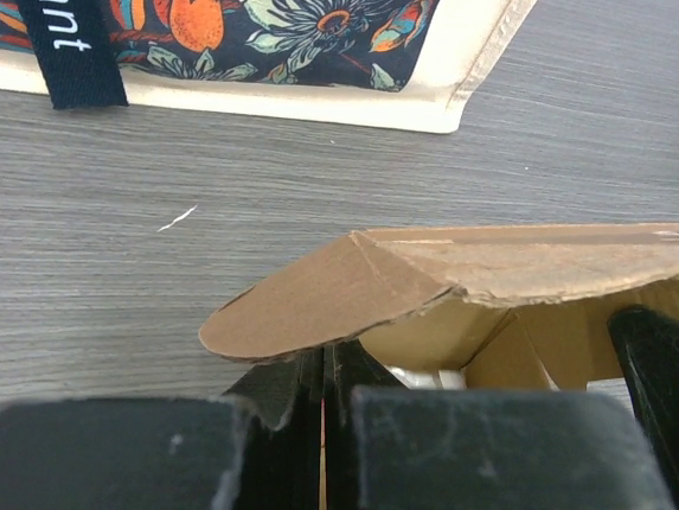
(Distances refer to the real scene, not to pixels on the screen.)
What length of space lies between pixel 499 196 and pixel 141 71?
0.803ft

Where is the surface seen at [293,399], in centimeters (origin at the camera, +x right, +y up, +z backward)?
(-0.8, -2.4, -7.7)

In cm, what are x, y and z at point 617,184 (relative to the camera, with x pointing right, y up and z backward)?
(22.8, 5.7, -38.3)

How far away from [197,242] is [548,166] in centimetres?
27.1

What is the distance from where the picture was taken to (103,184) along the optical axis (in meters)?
0.249

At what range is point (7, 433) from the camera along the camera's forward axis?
3.2 cm

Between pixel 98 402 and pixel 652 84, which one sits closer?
pixel 98 402

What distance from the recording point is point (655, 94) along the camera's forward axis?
452mm

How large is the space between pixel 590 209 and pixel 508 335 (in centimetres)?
19.7

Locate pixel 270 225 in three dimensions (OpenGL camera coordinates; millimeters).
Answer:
(-40, 17, -271)

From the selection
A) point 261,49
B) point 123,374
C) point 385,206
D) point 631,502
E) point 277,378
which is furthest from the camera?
point 385,206

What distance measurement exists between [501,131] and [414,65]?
114 millimetres

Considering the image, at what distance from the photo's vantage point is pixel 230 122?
0.949ft

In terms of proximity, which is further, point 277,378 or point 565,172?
point 565,172

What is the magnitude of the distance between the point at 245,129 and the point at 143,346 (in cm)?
14.4

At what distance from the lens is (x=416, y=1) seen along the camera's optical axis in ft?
0.803

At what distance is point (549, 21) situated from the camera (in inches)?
17.35

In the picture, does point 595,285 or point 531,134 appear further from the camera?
point 531,134

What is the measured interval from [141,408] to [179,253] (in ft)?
0.743

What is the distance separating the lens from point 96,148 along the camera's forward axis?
0.838ft

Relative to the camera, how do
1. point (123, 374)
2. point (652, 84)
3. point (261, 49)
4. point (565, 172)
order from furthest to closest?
point (652, 84)
point (565, 172)
point (261, 49)
point (123, 374)

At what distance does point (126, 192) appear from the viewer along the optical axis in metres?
0.251

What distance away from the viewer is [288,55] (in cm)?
24.7
